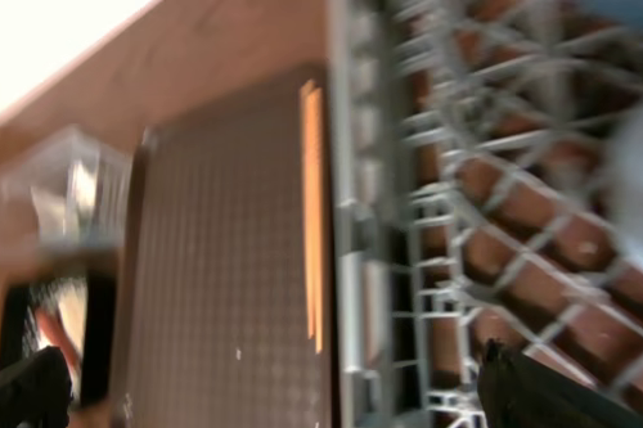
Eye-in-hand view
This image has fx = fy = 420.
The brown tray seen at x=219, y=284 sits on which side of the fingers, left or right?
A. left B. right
A
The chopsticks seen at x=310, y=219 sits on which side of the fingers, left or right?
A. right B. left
A
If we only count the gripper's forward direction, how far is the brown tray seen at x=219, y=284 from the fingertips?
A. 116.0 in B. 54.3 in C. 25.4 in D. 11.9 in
D
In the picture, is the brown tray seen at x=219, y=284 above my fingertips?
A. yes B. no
A
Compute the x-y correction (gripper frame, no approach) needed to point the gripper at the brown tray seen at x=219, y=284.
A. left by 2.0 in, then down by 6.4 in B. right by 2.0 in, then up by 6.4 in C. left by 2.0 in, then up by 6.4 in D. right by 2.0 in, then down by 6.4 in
A
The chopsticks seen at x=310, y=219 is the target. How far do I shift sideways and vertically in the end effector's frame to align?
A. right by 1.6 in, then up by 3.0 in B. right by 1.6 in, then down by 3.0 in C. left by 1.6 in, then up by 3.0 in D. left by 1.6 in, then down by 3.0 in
B
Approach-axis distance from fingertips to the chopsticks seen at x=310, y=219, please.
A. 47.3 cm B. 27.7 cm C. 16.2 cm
B
